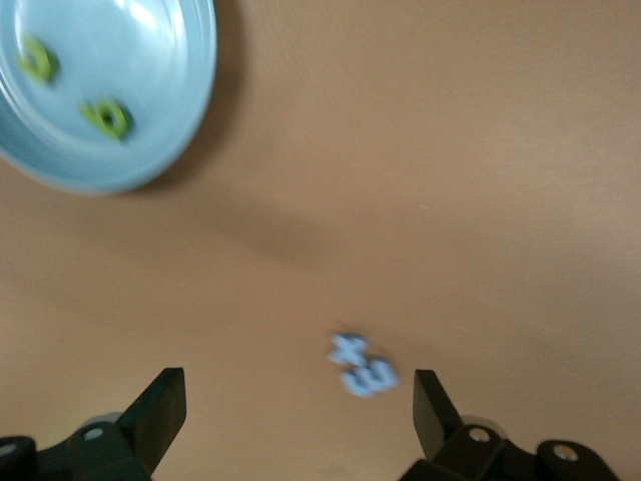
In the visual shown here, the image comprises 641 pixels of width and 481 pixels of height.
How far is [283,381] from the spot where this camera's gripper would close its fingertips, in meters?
0.17

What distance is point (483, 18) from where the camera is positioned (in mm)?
233

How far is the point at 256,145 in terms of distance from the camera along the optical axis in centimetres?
27.2

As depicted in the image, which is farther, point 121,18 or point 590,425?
point 590,425

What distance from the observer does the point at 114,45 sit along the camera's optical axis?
0.851ft

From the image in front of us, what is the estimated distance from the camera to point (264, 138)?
270 mm

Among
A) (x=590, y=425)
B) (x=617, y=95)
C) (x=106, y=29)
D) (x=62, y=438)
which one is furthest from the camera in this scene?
(x=62, y=438)

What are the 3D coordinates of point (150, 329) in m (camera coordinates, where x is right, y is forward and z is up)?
(-0.147, 0.328, -0.072)

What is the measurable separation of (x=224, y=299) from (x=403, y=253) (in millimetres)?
145

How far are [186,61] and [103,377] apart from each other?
0.924 ft

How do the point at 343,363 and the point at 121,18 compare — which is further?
the point at 343,363

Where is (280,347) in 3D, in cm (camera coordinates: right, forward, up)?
(-3.5, 31.7, -8.4)

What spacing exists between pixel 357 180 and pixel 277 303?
0.373 feet

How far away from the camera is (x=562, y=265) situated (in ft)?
0.88

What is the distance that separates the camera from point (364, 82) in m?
0.25

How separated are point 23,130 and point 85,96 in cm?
5.5

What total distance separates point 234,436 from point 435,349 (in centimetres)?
19.7

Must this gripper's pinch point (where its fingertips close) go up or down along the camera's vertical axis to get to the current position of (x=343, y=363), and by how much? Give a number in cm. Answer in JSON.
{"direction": "down", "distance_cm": 3.3}

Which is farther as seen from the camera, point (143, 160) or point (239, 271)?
point (239, 271)

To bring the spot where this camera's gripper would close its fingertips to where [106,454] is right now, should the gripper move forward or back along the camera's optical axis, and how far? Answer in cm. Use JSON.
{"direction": "back", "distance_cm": 6.9}

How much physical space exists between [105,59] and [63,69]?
0.109 ft

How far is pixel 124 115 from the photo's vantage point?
267 mm

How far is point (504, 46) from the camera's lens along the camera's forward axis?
23.6 centimetres

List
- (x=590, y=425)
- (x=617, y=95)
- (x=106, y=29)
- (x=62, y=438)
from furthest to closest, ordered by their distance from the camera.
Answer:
(x=62, y=438) > (x=590, y=425) > (x=106, y=29) > (x=617, y=95)

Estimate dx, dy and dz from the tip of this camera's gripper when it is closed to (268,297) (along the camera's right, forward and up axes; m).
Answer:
(-0.033, 0.141, 0.021)

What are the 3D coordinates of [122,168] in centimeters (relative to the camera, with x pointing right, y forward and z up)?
(-14.0, 26.8, 5.3)

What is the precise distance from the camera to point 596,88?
0.24m
